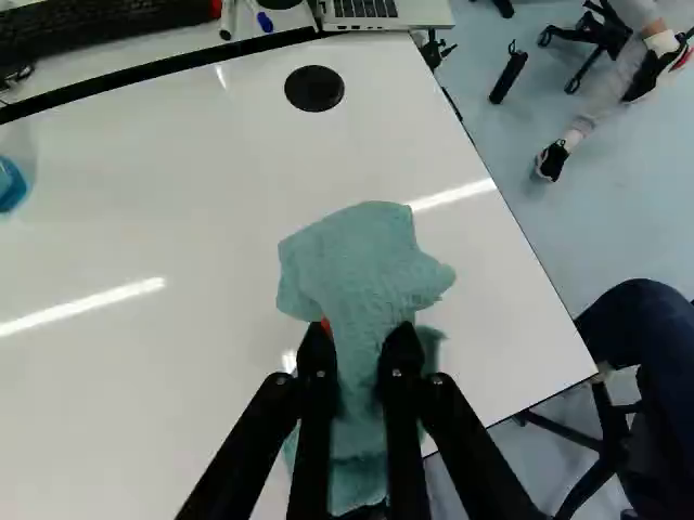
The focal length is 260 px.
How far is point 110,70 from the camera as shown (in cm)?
37.6

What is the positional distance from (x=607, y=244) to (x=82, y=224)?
1.790 metres

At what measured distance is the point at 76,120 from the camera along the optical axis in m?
0.354

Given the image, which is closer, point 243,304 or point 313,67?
point 243,304

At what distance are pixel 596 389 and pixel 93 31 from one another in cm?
169.6

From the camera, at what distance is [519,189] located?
50.23 inches

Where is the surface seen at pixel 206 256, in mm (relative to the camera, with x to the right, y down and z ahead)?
(-182, -16, 315)

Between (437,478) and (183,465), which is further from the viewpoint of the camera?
(437,478)

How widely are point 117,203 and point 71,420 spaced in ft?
0.827

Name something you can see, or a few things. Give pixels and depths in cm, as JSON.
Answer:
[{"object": "bunched green towel", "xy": [363, 271], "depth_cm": 13.3}]

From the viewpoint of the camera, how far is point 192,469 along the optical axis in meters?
0.255

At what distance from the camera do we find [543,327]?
31.4 cm

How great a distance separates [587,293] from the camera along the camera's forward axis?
1.150 meters

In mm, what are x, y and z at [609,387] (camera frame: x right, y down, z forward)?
(1043, 486, 1038)

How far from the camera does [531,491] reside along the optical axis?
3.053ft

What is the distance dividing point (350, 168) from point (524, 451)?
1209mm

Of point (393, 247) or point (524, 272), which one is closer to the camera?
point (393, 247)

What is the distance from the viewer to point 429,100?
1.296 ft
